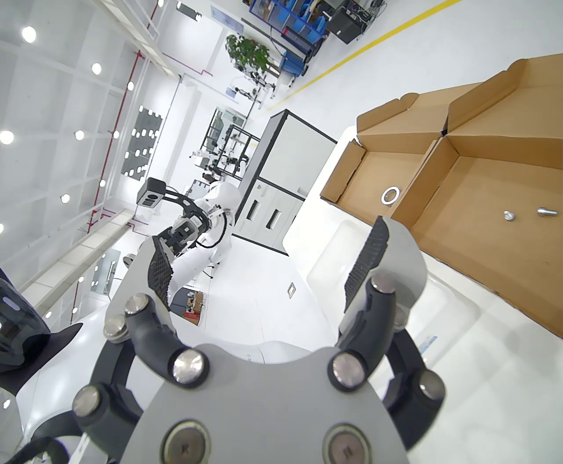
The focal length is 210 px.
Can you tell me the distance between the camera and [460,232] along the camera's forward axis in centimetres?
35.7

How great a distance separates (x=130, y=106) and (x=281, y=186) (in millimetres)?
5739

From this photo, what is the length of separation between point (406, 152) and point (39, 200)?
5348mm

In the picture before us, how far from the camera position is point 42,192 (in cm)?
349.6

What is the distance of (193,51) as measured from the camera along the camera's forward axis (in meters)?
5.036

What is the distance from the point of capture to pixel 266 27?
4.722 meters

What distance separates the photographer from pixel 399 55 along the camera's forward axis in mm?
1914

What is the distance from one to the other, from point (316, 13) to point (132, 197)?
6.232 m

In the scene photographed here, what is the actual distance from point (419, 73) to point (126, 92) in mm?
5875

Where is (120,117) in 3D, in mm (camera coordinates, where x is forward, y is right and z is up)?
(5001, -3599, 2634)

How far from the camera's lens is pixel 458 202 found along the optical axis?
37.9 cm

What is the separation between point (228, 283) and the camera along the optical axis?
15.050 ft

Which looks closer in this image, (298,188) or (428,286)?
(428,286)

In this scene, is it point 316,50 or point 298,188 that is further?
point 316,50

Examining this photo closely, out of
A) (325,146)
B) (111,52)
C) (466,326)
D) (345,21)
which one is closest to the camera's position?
(466,326)

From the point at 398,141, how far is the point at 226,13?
6157mm

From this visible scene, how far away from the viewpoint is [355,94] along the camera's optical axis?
2.468 metres

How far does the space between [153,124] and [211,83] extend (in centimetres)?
182.2

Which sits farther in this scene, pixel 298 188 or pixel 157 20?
pixel 157 20

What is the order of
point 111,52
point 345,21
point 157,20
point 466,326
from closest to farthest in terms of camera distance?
point 466,326, point 345,21, point 111,52, point 157,20

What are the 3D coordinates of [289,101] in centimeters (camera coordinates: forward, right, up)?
(503.8, 49.5, 302.3)

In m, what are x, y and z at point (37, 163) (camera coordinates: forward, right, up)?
(3.242, -3.752, 1.011)

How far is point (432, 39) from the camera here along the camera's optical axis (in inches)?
61.62
